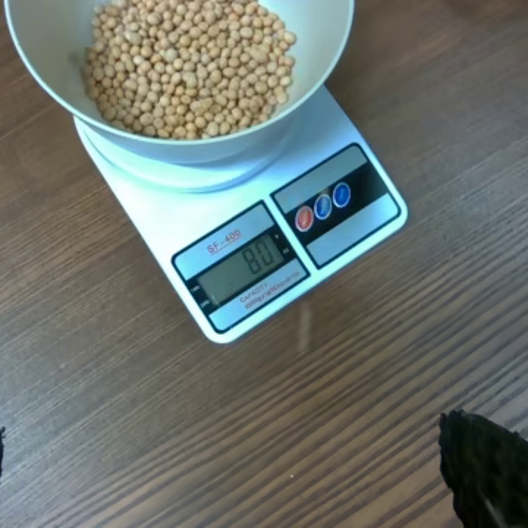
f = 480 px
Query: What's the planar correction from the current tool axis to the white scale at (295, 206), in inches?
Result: right 1.5 in, then down 1.0 in
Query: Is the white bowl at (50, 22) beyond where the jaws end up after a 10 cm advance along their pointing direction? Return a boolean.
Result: true
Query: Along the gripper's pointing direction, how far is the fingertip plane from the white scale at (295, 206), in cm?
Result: 21.0 cm
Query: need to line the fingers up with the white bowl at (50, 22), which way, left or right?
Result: left
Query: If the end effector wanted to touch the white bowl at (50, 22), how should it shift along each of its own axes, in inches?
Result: left 3.7 in, then up 3.0 in, then forward 8.0 in
